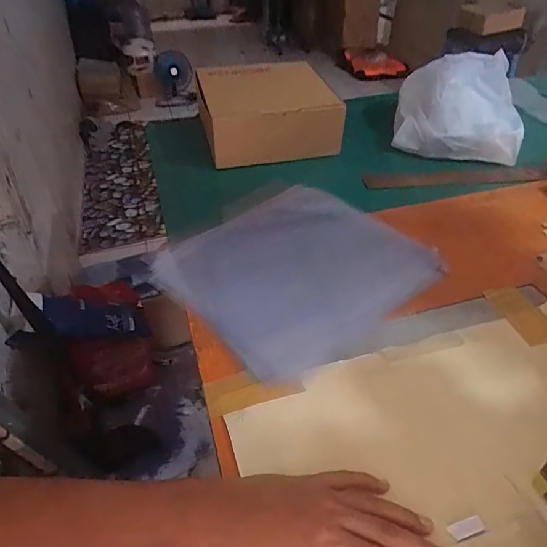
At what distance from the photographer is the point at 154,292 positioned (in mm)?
1427

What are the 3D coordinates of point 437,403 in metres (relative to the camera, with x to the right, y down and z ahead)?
(0.168, 0.133, 0.443)

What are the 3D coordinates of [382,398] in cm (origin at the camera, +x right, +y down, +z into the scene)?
(11.1, 12.7, 44.3)

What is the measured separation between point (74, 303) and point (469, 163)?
0.964 m

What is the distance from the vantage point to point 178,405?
1341 mm

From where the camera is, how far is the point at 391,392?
17.68 inches

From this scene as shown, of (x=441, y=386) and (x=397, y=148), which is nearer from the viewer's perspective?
(x=441, y=386)

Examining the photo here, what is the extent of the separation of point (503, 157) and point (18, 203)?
1.086 m

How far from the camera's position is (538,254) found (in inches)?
25.07

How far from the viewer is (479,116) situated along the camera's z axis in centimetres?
83.3

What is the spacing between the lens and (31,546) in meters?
0.335

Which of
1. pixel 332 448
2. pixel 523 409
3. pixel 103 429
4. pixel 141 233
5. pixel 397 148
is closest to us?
pixel 332 448

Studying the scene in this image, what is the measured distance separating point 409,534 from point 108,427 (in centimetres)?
111.4

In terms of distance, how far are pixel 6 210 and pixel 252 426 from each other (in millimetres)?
923

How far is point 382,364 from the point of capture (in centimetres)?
47.7

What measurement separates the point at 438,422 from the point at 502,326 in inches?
6.72

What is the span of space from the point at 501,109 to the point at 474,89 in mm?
66

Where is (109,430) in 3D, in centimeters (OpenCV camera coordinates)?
(-47.4, 45.6, 125.8)

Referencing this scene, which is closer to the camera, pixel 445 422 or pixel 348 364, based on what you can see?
pixel 445 422

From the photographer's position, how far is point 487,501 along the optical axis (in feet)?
1.245

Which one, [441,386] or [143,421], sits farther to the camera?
[143,421]

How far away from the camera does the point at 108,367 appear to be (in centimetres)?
122.2

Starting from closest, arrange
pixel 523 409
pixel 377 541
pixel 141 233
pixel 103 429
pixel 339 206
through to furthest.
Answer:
pixel 377 541 → pixel 523 409 → pixel 339 206 → pixel 103 429 → pixel 141 233
